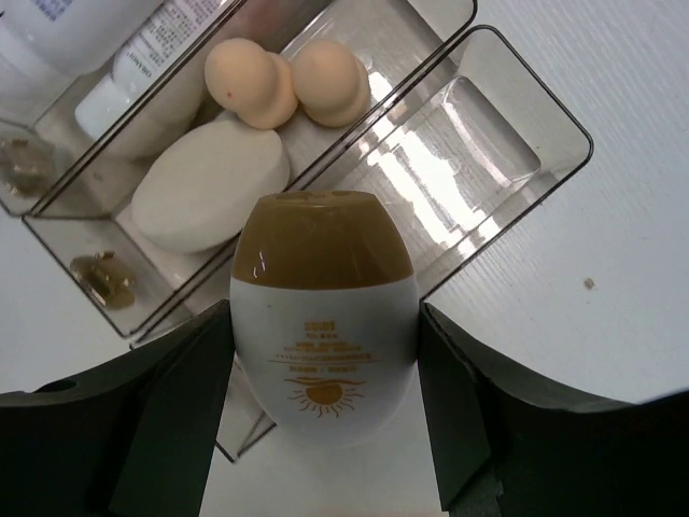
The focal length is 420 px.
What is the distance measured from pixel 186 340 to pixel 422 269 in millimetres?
173

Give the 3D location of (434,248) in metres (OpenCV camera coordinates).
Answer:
(0.053, -0.010, 0.252)

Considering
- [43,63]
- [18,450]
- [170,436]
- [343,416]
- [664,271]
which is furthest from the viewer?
[664,271]

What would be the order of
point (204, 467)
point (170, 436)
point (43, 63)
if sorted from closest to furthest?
1. point (170, 436)
2. point (204, 467)
3. point (43, 63)

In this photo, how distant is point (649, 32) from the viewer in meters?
0.228

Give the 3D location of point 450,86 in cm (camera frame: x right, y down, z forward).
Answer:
(6.1, -10.2, 24.1)

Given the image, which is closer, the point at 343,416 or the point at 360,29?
the point at 343,416

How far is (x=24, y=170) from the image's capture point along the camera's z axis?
225 mm

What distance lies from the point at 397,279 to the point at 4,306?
294 mm

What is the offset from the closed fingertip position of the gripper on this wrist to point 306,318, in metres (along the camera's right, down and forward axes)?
(-0.005, -0.001, -0.027)

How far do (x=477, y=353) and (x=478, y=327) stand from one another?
6.53 inches

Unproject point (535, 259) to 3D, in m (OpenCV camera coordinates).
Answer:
(0.112, -0.003, 0.247)

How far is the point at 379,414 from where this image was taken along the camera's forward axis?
5.37 inches

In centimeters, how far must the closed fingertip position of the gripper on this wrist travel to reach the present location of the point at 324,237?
3.9

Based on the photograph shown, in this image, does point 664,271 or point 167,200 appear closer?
point 167,200

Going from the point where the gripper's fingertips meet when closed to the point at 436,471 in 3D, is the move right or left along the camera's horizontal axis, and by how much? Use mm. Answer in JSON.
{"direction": "right", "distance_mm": 32}

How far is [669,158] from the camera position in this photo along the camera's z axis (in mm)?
233

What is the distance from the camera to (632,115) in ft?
0.764

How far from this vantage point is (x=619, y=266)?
0.794 feet

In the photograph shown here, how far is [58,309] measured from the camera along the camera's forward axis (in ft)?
0.920

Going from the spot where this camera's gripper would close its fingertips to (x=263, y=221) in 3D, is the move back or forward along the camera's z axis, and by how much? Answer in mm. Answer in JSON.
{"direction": "back", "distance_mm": 23}

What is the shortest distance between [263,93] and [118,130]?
73mm

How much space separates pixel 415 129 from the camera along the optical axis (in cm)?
24.6

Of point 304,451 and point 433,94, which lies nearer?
point 433,94

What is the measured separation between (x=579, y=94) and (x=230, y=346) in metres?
0.231

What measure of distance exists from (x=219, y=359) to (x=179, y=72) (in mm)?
150

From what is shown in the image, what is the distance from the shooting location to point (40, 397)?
6.4cm
